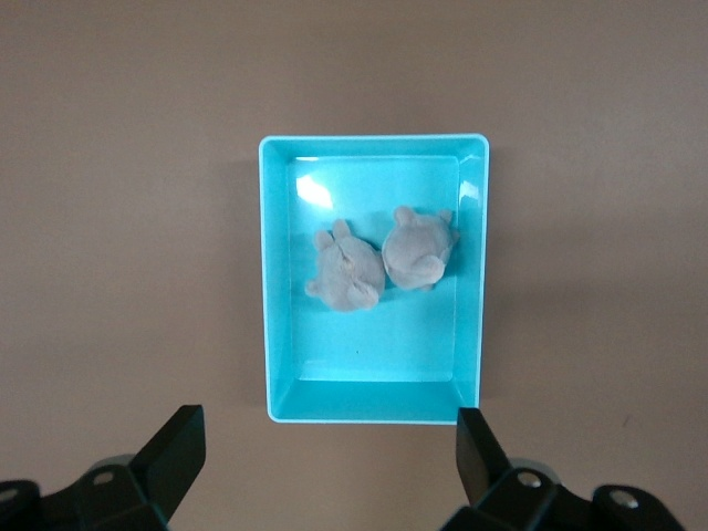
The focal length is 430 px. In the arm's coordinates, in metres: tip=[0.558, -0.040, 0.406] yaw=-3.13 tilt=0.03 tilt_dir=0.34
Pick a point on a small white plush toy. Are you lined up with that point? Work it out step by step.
Small white plush toy: at (350, 281)
Where the gripper would land: (357, 296)
Gap right in the image ≈ -0.008 m
Gap up in the image ≈ 0.016 m
Image right, in the arm's axes = (cos(yaw), sin(yaw)) = (cos(-3.13), sin(-3.13)) = (-1.000, -0.012)
Image up, in the arm's axes = (-sin(yaw), cos(yaw)) = (0.012, -1.000)
Move = gap right × image right + gap up × image up = -0.008 × (-1.000, -0.012) + 0.016 × (0.012, -1.000) = (0.008, -0.016) m
Target = tip + move = (0.558, -0.040) + (0.008, -0.016) = (0.566, -0.056) m
Length of the move = √(0.008² + (-0.016)²) = 0.018 m
Lined up (within 0.02 m)? 0.018 < 0.02, so yes
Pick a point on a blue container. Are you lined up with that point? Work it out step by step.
Blue container: at (396, 362)
Where the gripper would land: (357, 296)
Gap right in the image ≈ 0.050 m
Gap up in the image ≈ -0.107 m
Image right, in the arm's axes = (cos(yaw), sin(yaw)) = (cos(-3.13), sin(-3.13)) = (-1.000, -0.012)
Image up, in the arm's axes = (-sin(yaw), cos(yaw)) = (0.012, -1.000)
Move = gap right × image right + gap up × image up = 0.050 × (-1.000, -0.012) + (-0.107) × (0.012, -1.000) = (-0.051, 0.106) m
Target = tip + move = (0.558, -0.040) + (-0.051, 0.106) = (0.507, 0.066) m
Length of the move = √((-0.051)² + 0.106²) = 0.118 m
Lined up (within 0.02 m)? 0.118 ≥ 0.02, so no
